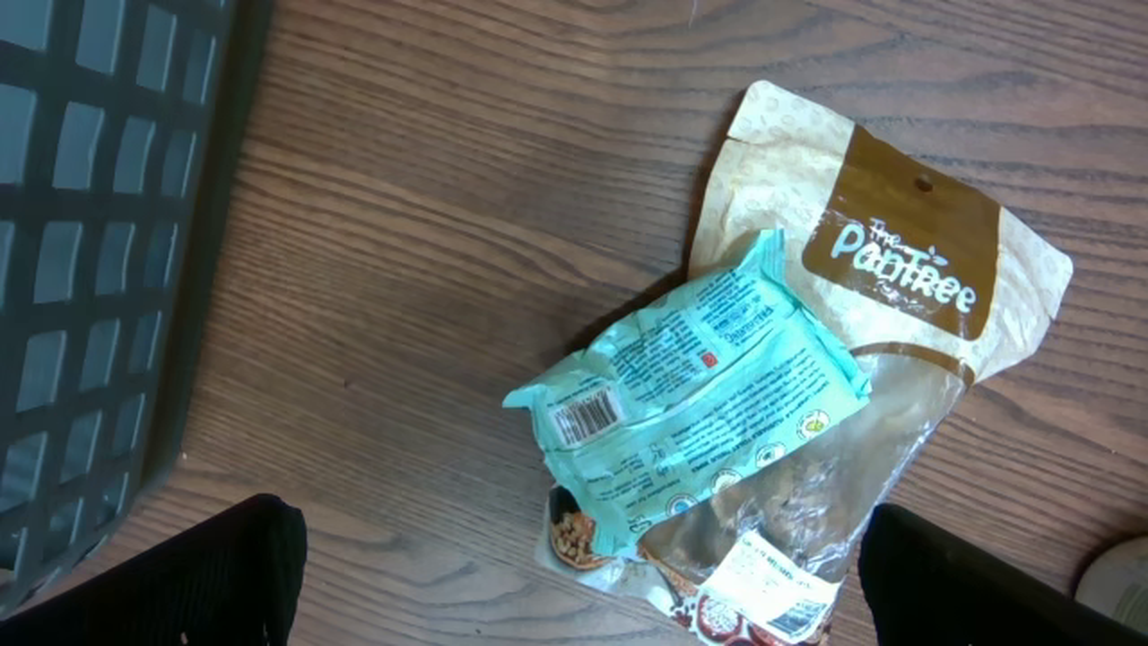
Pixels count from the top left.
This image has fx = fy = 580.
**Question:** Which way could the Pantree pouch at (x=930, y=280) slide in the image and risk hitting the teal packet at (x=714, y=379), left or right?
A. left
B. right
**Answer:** A

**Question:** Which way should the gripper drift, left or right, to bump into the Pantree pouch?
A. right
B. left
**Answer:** A

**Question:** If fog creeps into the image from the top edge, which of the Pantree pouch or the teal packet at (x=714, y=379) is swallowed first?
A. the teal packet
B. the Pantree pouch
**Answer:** B

